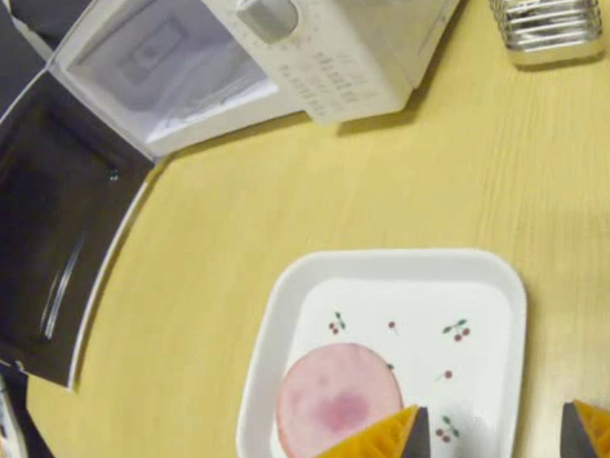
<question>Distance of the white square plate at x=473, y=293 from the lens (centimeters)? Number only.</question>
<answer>18.8</answer>
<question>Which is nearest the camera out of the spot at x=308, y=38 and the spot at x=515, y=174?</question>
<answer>spot at x=515, y=174</answer>
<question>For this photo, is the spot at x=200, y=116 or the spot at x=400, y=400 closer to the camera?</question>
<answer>spot at x=400, y=400</answer>
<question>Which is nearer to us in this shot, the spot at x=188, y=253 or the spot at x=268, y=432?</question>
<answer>spot at x=268, y=432</answer>
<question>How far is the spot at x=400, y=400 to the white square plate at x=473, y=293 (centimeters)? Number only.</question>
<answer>7.1</answer>
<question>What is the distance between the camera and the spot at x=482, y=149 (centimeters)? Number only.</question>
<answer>23.8</answer>
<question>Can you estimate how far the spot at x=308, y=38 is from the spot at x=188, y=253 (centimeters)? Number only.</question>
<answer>23.9</answer>
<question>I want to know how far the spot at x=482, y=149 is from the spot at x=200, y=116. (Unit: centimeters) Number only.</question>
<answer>33.4</answer>
